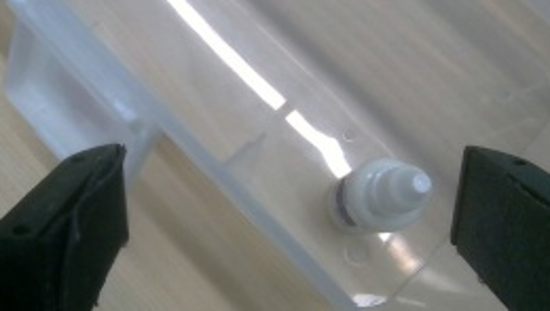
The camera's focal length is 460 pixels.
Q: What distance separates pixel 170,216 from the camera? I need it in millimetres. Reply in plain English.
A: Pixel 170,216 sits 233 millimetres from the camera.
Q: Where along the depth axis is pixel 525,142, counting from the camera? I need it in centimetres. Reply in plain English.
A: The camera is separated from pixel 525,142 by 25.6 centimetres.
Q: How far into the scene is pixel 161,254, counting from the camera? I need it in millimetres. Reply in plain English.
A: In camera coordinates, pixel 161,254 has a depth of 230 millimetres.
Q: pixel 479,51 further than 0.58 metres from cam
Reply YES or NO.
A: NO.
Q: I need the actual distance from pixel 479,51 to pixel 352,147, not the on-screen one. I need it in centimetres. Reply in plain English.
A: The distance from pixel 479,51 to pixel 352,147 is 9.2 centimetres.
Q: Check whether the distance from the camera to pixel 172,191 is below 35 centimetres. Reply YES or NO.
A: YES.
